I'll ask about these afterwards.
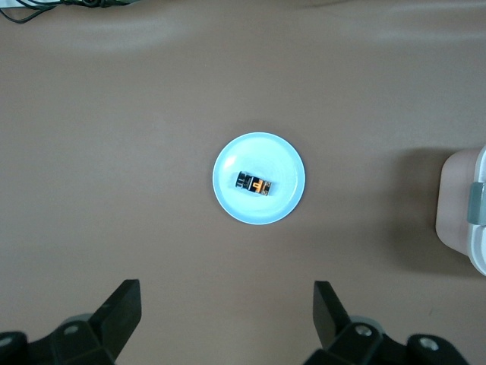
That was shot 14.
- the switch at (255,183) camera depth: 22.6 inches
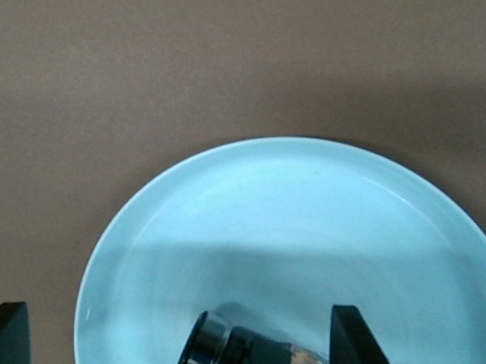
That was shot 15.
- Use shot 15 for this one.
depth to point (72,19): 8.8 inches
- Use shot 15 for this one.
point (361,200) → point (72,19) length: 5.9 inches
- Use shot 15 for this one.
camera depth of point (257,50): 8.5 inches
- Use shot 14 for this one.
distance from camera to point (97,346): 3.6 inches
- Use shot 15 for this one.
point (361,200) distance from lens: 8.5 inches
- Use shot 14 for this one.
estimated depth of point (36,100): 24.5 inches
